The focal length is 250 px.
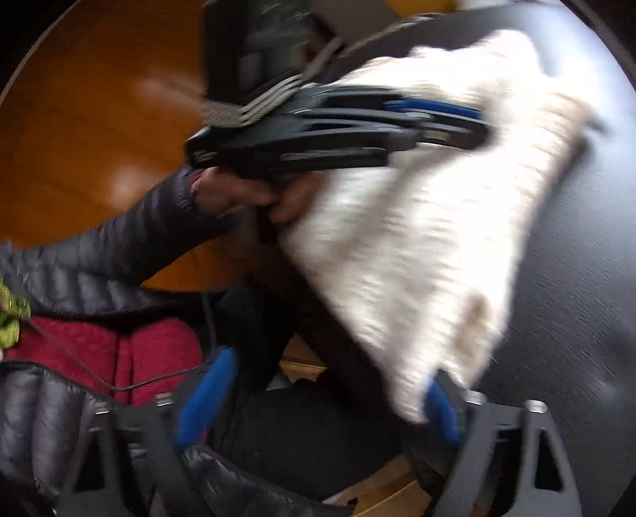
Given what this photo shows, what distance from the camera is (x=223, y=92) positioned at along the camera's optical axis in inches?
3.85

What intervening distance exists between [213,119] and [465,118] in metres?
0.15

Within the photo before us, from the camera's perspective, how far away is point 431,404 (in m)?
0.08

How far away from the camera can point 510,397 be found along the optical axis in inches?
3.48

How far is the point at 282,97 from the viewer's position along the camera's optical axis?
11.7cm

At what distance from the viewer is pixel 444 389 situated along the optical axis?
0.08 m

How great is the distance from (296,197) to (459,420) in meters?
0.17

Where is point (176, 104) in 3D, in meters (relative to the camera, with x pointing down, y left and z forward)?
(-1.034, 0.839, 1.001)

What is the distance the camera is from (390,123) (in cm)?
9.7

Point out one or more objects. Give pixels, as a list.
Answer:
- dark puffer sleeve [119, 247]
- sweater [417, 222]

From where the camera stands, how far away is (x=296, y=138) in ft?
0.34

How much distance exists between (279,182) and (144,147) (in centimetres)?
142.5

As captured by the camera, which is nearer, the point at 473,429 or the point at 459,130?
the point at 473,429

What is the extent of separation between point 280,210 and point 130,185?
4.534 ft

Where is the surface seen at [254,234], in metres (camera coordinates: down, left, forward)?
(-0.040, 0.058, 0.223)

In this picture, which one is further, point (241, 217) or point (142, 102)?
point (142, 102)

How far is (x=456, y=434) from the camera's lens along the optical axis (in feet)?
0.20

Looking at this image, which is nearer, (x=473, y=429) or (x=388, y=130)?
(x=473, y=429)
